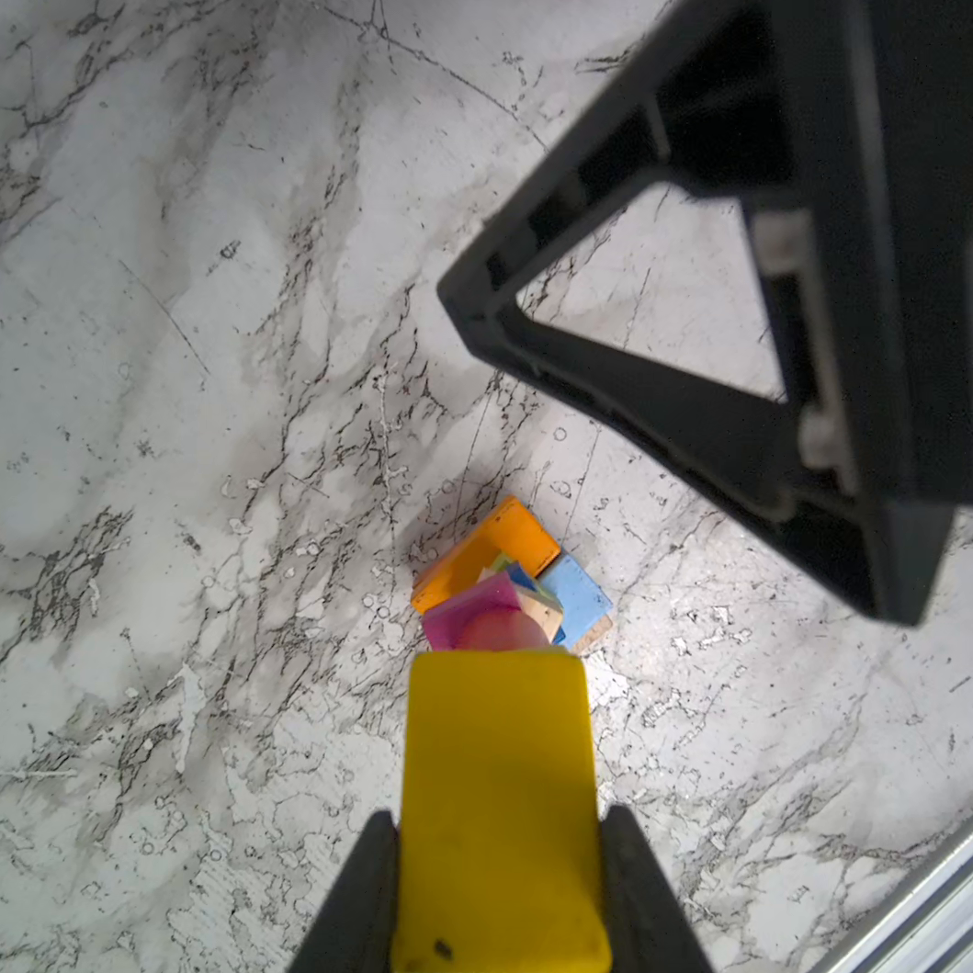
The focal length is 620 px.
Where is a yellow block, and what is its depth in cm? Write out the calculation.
Location: (502, 854)
Edges: (401, 811), (596, 813)
Span in the image = sqrt((596 - 401)^2 + (813 - 811)^2) = 195 px
Real span ≈ 2.8 cm
Depth = focal length * real span / span in the image = 620 * 2.8 / 195 = 8.9 cm
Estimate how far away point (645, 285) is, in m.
0.263
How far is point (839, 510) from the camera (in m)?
0.066
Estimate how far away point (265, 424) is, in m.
0.262
